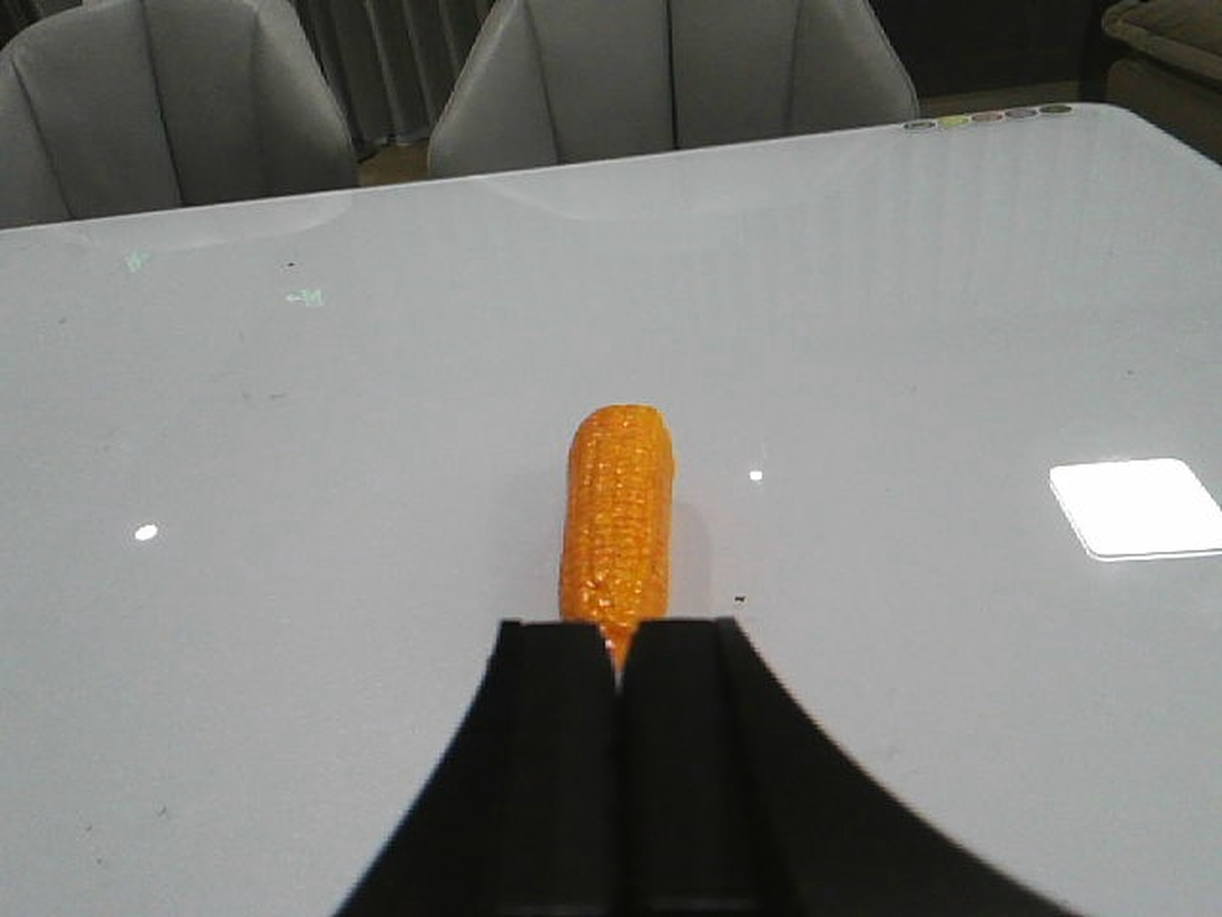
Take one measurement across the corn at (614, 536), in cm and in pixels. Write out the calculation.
True size ≈ 3.9 cm
Endpoints: (563, 535), (670, 539)
Size in pixels = √((670 - 563)² + (539 - 535)²) = 107 px
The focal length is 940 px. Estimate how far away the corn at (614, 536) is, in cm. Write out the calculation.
Depth = focal length · true size / size in pixels = 940 · 3.9 / 107 = 34.3 cm
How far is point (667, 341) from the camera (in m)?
0.54
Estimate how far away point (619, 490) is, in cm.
34.9
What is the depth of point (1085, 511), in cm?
37.3
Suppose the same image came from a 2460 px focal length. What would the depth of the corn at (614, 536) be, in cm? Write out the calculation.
Depth = focal length · true size / size in pixels = 2460 · 3.9 / 107 = 89.7 cm
